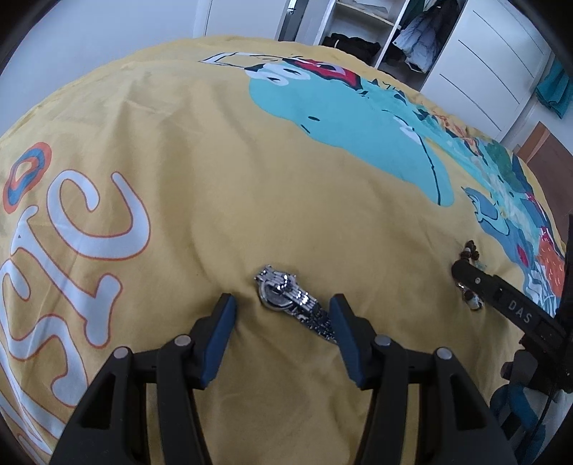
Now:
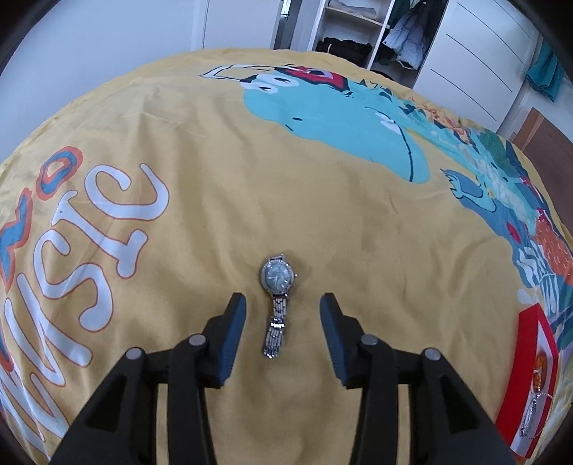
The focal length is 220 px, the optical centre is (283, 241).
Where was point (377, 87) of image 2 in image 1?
[390, 88]
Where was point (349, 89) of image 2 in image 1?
[363, 88]
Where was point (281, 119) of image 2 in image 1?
[295, 117]
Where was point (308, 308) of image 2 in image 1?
[336, 385]
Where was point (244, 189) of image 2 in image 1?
[253, 216]
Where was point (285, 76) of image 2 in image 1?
[295, 68]
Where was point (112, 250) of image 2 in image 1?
[78, 303]
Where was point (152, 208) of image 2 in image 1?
[125, 241]
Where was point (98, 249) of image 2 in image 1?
[61, 295]
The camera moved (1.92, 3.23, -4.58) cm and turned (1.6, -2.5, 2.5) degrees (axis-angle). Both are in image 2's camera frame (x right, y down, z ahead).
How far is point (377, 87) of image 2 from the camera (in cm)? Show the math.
Same point in image 1: (390, 88)
Lens distortion: too large to triangulate
Estimated depth ≈ 48.8 cm
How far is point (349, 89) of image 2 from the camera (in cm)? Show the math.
Same point in image 1: (363, 88)
Lens distortion: too large to triangulate
Estimated depth ≈ 42.5 cm
